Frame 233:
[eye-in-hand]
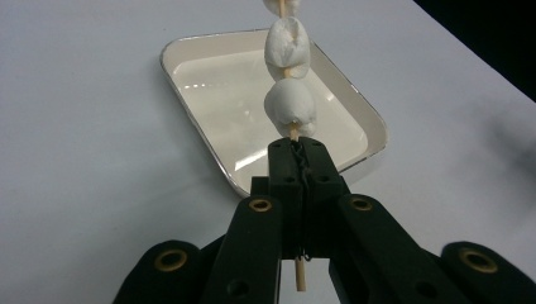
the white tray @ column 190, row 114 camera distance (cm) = 18
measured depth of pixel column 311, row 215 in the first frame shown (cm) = 8
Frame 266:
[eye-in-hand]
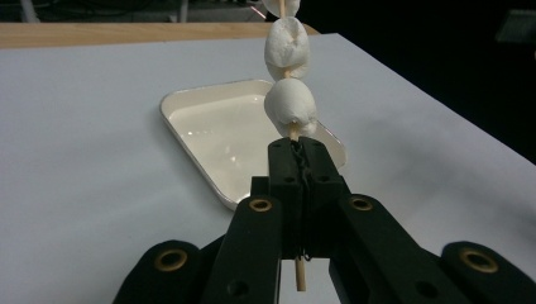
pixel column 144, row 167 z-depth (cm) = 22
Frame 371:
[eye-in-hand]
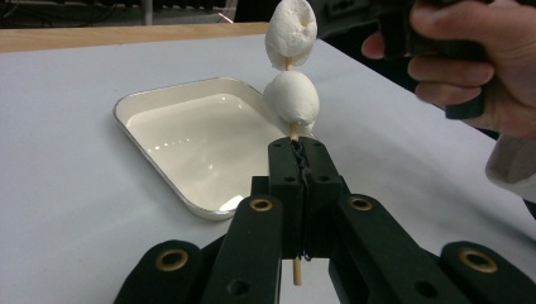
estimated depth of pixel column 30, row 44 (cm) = 32
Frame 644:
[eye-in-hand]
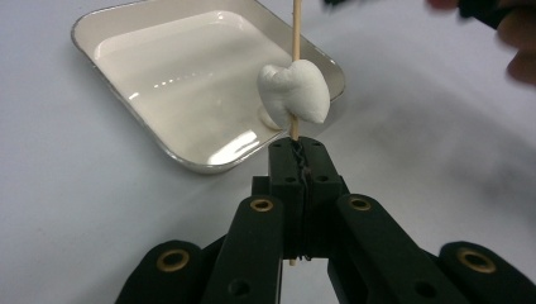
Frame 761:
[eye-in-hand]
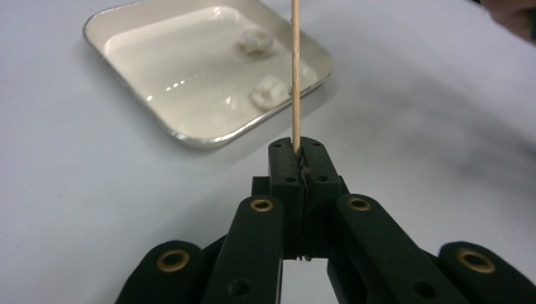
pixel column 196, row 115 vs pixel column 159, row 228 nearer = pixel column 159, row 228
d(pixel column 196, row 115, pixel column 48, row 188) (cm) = 9
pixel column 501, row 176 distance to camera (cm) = 21
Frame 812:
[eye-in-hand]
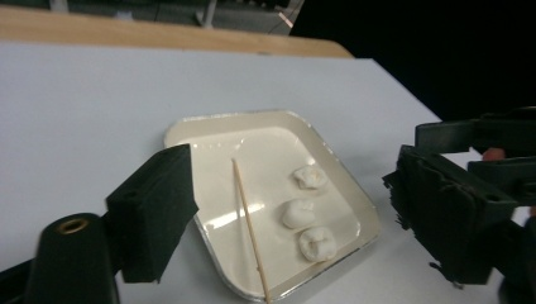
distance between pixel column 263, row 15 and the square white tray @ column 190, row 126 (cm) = 210
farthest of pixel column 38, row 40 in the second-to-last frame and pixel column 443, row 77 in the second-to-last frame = pixel column 443, row 77 in the second-to-last frame
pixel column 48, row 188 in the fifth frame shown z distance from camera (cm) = 15
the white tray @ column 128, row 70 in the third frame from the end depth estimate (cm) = 19
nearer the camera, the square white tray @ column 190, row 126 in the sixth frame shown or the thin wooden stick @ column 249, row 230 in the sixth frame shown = thin wooden stick
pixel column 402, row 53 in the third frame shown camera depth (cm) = 20
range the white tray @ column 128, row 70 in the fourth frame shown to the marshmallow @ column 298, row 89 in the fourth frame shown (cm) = 14
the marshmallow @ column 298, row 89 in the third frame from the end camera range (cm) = 10
